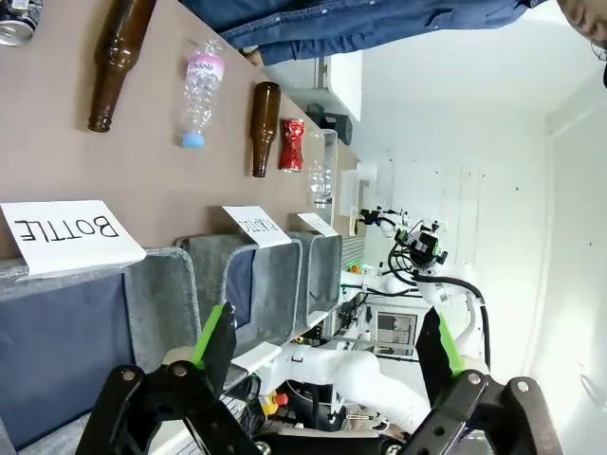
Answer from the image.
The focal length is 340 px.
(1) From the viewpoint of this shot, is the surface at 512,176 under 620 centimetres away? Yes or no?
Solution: Yes
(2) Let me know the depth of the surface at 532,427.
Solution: The camera is 6.6 centimetres from the surface at 532,427.
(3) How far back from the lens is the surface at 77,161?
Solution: Somewhere near 33.8 centimetres.
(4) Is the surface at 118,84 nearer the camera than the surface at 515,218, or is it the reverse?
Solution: Going with the surface at 118,84.
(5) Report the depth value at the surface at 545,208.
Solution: 255.0 centimetres from the camera.
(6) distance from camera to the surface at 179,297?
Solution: 40.1 centimetres.
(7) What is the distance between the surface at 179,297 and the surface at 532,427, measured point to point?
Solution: They're about 39.5 centimetres apart.
